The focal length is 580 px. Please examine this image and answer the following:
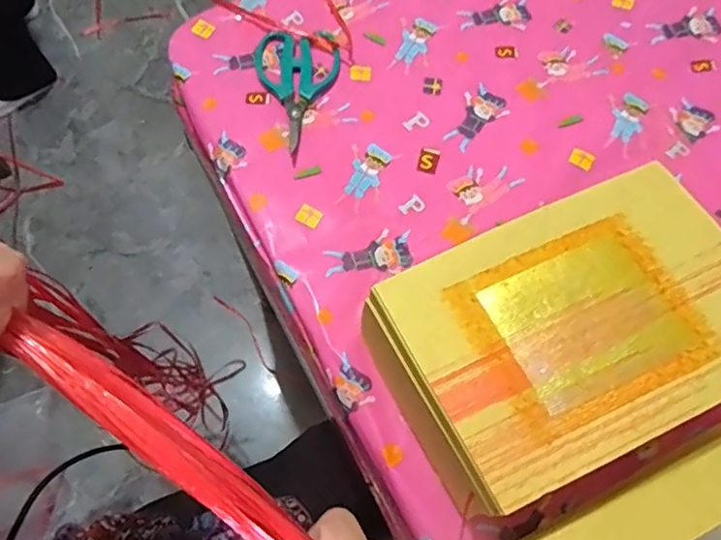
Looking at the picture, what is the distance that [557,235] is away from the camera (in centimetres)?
41.5

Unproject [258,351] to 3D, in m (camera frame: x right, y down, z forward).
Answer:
(-0.224, 0.179, 1.244)

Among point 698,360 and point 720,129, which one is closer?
point 698,360

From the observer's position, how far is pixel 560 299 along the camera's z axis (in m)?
0.393

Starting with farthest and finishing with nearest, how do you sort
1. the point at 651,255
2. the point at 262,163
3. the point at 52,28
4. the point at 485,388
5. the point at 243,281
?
the point at 52,28 > the point at 243,281 > the point at 262,163 > the point at 651,255 > the point at 485,388

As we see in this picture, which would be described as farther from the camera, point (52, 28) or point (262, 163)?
point (52, 28)

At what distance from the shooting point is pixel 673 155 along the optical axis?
575mm

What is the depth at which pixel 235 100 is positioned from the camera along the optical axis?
56.7cm

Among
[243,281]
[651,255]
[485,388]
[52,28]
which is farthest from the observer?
[52,28]

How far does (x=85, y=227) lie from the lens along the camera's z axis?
4.350 ft

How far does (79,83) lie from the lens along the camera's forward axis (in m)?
1.466

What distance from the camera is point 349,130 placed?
561 mm

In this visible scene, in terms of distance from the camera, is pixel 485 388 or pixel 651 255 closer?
pixel 485 388

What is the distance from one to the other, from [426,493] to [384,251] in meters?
0.203

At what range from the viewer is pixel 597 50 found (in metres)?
0.619

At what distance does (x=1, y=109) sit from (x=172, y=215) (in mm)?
557

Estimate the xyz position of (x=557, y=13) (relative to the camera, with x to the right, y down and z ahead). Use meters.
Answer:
(0.202, -0.266, 0.637)

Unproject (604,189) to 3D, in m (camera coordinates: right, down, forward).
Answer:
(0.172, -0.057, 0.433)

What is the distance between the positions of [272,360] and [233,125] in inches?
29.79

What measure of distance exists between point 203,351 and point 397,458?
894mm

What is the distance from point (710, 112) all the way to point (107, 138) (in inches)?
51.01

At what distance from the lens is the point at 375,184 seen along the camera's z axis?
0.544 meters

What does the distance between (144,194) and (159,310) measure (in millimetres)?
285
